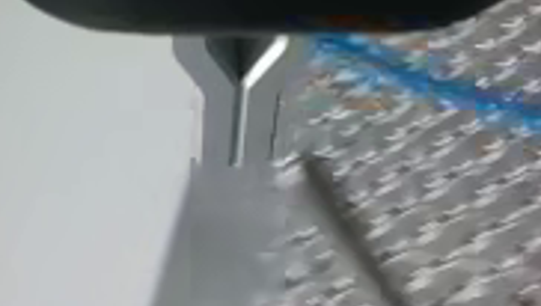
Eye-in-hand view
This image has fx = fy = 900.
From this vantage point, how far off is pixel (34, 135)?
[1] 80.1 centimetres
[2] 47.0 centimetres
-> [2] 47.0 centimetres
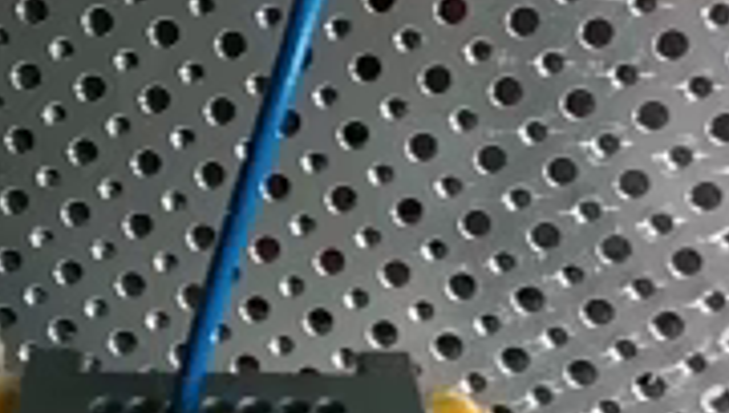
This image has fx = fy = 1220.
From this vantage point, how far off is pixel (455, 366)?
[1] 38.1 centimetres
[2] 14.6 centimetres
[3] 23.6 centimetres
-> [1] 38.1 centimetres
